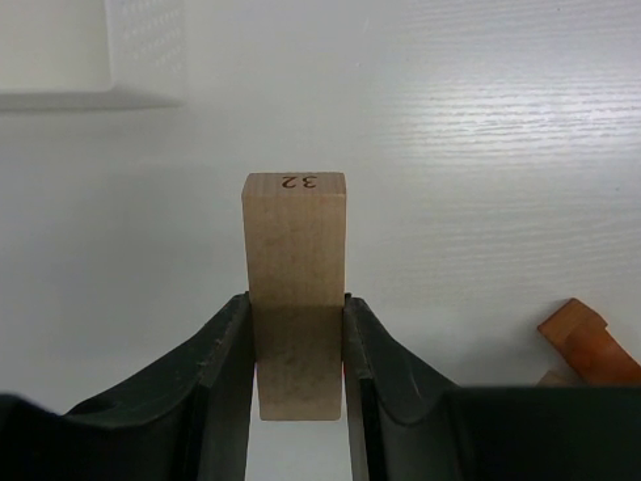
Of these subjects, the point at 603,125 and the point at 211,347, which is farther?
the point at 603,125

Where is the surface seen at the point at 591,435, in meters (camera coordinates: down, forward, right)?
(0.012, 0.032, 0.017)

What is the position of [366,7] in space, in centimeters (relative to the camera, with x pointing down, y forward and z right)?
(-12.7, 27.8, 2.5)

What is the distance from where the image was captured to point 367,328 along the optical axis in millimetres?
112

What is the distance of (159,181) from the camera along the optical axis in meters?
0.300

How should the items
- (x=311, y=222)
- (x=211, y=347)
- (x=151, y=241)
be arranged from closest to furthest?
(x=211, y=347) < (x=311, y=222) < (x=151, y=241)

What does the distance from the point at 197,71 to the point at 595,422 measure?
0.290m

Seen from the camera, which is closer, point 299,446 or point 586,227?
point 586,227

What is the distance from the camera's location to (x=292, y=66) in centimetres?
28.5

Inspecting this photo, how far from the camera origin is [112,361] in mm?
323

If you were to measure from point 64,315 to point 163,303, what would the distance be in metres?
0.063

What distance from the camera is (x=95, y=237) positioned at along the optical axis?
0.308 metres

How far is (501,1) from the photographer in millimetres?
276

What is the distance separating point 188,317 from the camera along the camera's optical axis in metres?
0.316

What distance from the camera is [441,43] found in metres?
0.281

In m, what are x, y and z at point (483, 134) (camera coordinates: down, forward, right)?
(-0.060, 0.290, 0.092)

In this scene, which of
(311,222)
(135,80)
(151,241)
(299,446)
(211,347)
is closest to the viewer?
(211,347)

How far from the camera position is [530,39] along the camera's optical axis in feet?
0.918

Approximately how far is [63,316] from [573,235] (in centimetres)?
31.3

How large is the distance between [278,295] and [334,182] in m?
0.032

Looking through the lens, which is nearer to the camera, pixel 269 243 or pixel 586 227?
pixel 269 243

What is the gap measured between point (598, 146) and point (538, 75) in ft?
0.176
